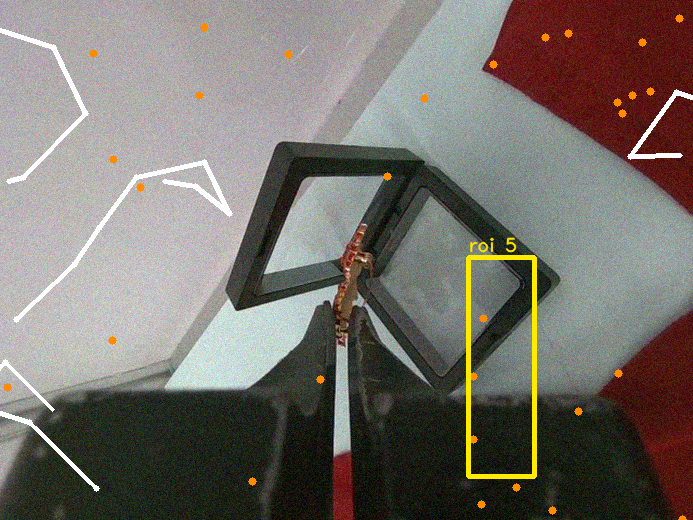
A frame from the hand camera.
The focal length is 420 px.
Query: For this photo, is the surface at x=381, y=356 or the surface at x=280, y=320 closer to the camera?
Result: surface at x=381, y=356
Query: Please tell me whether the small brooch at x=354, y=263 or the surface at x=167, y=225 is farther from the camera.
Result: surface at x=167, y=225
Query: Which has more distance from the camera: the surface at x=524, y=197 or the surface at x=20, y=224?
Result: surface at x=20, y=224
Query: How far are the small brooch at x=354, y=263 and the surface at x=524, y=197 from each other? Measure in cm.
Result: 6.4
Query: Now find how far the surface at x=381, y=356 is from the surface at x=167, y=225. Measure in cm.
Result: 20.6
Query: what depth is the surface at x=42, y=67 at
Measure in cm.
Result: 14.3
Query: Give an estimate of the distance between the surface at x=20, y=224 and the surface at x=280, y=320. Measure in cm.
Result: 13.9
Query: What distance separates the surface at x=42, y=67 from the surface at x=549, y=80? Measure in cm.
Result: 16.9
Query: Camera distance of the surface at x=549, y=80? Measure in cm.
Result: 13.4
